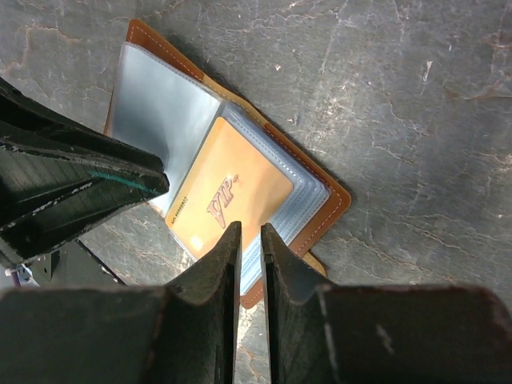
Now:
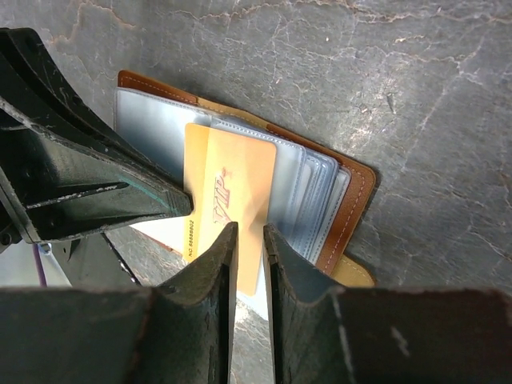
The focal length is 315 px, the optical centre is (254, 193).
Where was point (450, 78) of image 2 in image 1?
[333, 27]
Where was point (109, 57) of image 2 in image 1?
[61, 72]
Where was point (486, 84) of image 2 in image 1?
[358, 26]
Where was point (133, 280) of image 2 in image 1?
[115, 280]
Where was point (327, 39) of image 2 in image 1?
[239, 17]
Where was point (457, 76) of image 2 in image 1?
[337, 25]
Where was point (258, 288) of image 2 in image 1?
hidden
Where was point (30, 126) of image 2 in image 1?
out of view
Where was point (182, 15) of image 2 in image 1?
[120, 21]
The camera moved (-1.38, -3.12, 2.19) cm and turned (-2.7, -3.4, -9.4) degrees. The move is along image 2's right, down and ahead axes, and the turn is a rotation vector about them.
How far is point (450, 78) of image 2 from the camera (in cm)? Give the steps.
Same point in image 1: (333, 27)
Lens distortion: small
With the camera's turn undone = (333, 27) rotated by (2.7, 3.4, 9.4) degrees = (384, 22)
Shift in x = 384 - 450 = -66 px
Pixels from centre = 384 - 254 = 130 px
Depth = (focal length × move right - pixels from centre × move ahead) / shift = (315 × (-1.38) - 130 × 2.19) / (-66) = (-434.7 - 284.7) / (-66) = -719.4 / (-66) = 10.9 cm
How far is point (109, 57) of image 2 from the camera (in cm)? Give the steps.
Same point in image 1: (61, 72)
Lens distortion: small
With the camera's turn undone = (61, 72) rotated by (2.7, 3.4, 9.4) degrees = (105, 31)
Shift in y = 31 - 57 = -26 px
Pixels from centre = 31 - 193 = -162 px
Depth = (focal length × move down - pixels from centre × move ahead) / shift = (315 × (-3.12) - (-162) × 2.19) / (-26) = (-982.8 - (-354.78)) / (-26) = -628.02 / (-26) = 24.2 cm
